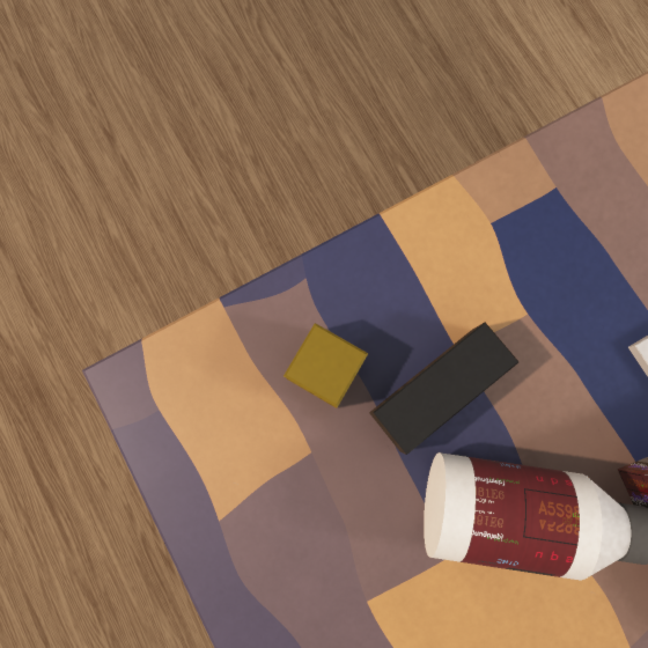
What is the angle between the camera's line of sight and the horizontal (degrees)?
81°

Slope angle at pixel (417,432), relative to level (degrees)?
0°

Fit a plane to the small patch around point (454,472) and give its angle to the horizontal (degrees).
45°

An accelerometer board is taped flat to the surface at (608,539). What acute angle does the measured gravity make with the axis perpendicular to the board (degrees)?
33°

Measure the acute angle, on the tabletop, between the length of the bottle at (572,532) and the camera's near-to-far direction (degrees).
80°

